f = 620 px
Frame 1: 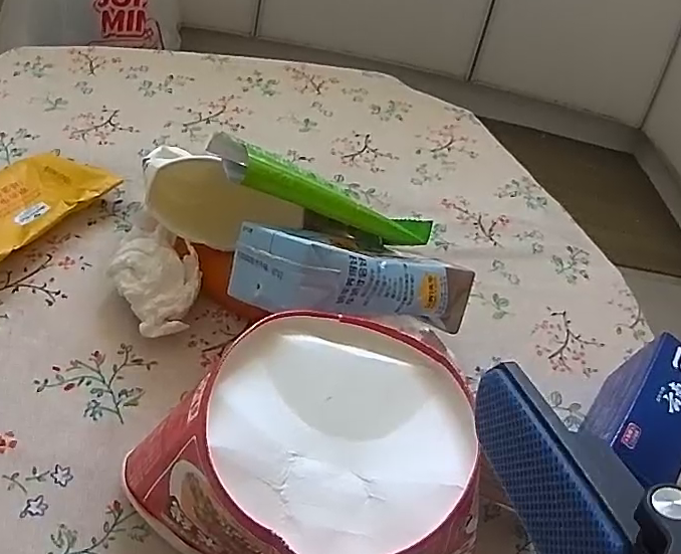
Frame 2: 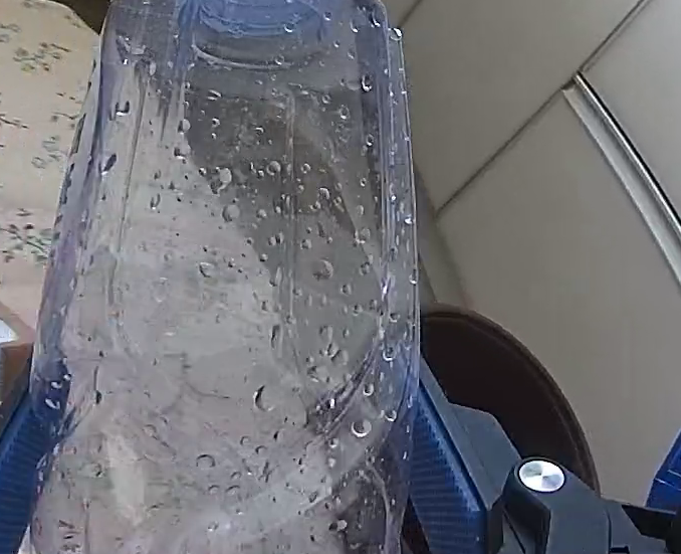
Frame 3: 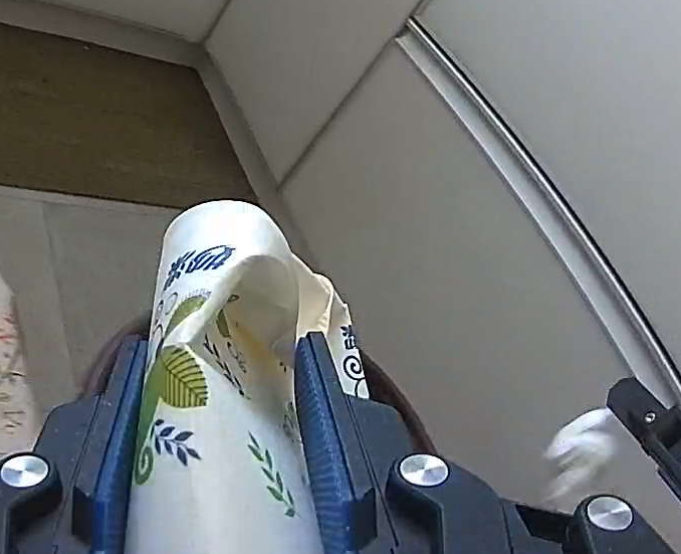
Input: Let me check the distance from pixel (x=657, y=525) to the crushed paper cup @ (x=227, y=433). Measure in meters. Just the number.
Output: 0.553
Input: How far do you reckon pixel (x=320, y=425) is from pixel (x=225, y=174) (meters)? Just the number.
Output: 0.952
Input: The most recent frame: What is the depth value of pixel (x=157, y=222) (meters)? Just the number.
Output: 0.841
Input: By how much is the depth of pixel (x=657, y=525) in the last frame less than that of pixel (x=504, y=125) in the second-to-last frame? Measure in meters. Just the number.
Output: 0.397
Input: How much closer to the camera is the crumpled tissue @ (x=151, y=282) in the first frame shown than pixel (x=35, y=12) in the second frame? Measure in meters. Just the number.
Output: 0.139
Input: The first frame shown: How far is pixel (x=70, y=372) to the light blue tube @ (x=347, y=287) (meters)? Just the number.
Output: 0.137
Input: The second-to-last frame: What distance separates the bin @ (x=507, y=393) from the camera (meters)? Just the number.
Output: 0.523
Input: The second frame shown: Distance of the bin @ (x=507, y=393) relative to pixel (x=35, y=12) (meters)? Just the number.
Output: 0.518
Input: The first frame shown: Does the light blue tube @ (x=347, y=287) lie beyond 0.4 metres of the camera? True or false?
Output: False
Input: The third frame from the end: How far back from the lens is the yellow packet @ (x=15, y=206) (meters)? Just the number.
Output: 0.316
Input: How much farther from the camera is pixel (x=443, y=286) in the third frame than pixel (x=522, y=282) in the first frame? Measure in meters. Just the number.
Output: 0.288
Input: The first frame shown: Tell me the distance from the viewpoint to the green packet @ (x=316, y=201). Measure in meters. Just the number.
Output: 0.282
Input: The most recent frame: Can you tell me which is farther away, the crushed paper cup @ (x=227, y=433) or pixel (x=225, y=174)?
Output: pixel (x=225, y=174)
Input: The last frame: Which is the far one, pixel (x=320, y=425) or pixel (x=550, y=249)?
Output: pixel (x=550, y=249)
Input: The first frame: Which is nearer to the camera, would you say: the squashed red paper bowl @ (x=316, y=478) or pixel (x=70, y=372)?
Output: squashed red paper bowl @ (x=316, y=478)
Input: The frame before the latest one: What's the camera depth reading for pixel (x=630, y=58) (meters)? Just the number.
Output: 0.720
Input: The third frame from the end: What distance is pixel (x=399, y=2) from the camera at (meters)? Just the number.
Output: 0.998
